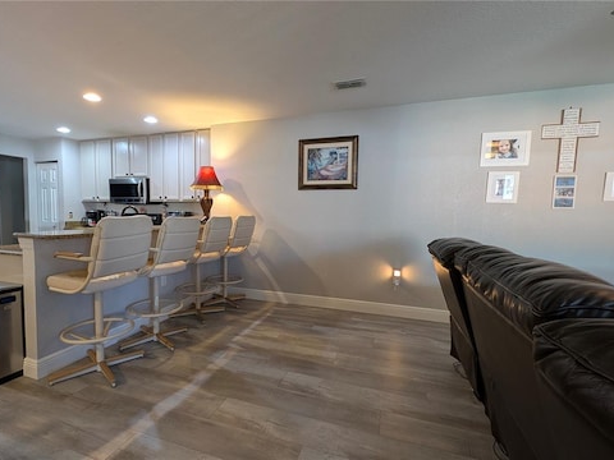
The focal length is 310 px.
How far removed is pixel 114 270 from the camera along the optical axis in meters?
1.83

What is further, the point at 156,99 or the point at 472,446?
the point at 156,99

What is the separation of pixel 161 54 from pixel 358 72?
1.60m

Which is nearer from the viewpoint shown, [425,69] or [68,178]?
[425,69]

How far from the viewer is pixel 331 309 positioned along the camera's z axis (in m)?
3.78

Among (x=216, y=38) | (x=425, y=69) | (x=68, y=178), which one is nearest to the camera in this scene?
(x=216, y=38)

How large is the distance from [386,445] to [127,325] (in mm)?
2279

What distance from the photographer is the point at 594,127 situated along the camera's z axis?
10.3 feet

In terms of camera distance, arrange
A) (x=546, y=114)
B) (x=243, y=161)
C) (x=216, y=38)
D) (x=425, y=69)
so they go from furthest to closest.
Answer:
1. (x=243, y=161)
2. (x=546, y=114)
3. (x=425, y=69)
4. (x=216, y=38)

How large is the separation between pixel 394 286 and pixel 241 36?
9.60ft

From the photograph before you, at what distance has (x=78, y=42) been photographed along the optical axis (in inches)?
78.7

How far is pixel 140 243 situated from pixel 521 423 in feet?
6.97

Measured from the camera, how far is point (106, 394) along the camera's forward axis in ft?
6.00

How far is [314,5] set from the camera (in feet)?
5.83

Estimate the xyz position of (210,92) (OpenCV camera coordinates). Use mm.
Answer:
(-990, -1384, 2981)

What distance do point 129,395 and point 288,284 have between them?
2.34 metres

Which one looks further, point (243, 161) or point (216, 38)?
point (243, 161)

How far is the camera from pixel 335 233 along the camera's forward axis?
12.5 feet

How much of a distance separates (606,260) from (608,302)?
10.7ft

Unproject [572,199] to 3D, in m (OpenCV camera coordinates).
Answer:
(2.53, -0.29, 3.23)

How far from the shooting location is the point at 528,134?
3.26 metres

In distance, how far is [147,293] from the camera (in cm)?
293

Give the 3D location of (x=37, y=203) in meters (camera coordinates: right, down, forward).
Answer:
(-4.70, -0.46, 4.84)
